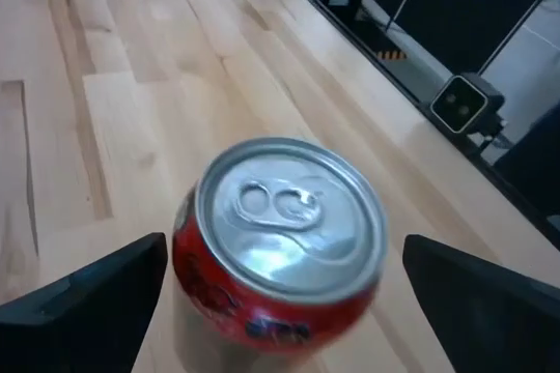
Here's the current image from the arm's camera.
<question>How far must the end effector travel sideways and vertically to aim directly at the red cola can? (in mm) Roughly is fine. Reply in plain English.</question>
<answer>Aligning the claw with the red cola can in the gripper's own frame takes 4 mm to the left and 15 mm up.</answer>
